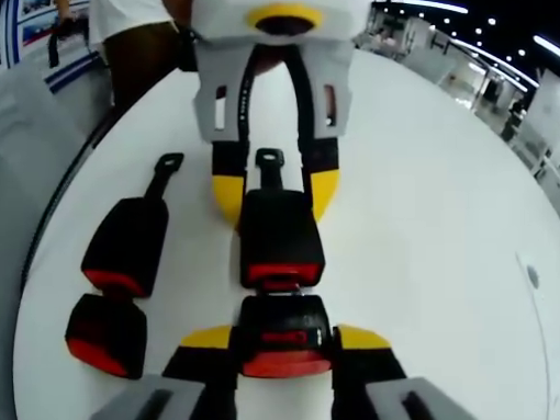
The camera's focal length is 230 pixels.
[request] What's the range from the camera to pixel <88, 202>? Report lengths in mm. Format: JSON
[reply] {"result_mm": 179}
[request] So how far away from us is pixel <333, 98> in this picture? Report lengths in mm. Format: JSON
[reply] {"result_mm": 127}
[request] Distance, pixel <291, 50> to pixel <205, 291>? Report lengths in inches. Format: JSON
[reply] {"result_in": 6.3}
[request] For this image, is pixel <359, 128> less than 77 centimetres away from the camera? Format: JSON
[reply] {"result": true}
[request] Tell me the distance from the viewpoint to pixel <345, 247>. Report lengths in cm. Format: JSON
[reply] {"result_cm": 17.6}
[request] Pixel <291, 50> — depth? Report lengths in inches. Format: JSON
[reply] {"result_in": 4.4}
